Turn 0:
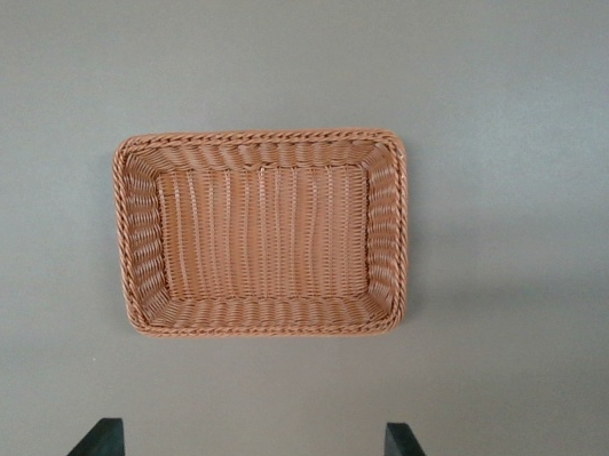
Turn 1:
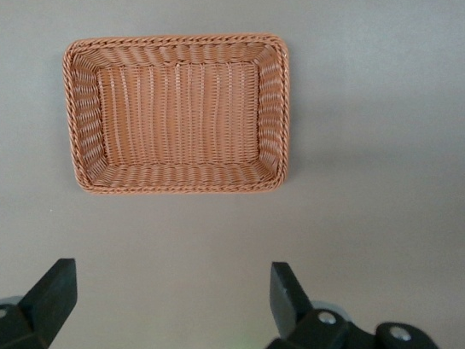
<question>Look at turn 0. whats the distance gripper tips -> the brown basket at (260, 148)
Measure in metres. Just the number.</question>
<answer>0.431</answer>
